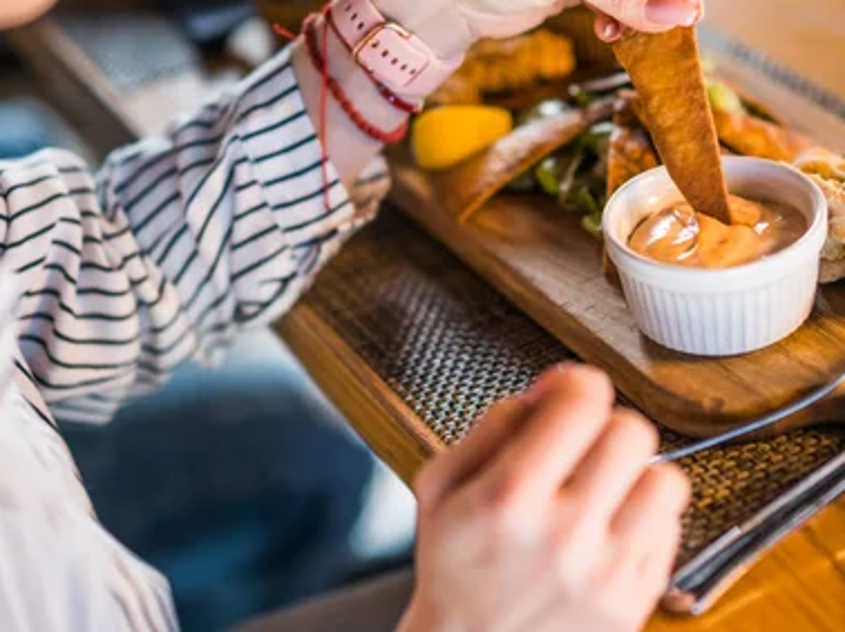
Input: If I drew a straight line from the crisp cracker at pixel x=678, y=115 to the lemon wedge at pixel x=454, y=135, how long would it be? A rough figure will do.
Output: Around 17 centimetres.
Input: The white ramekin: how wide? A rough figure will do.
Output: Around 8 centimetres.
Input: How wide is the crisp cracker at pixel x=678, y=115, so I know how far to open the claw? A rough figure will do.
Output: Around 3 centimetres.
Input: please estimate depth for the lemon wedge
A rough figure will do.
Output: Around 96 centimetres.
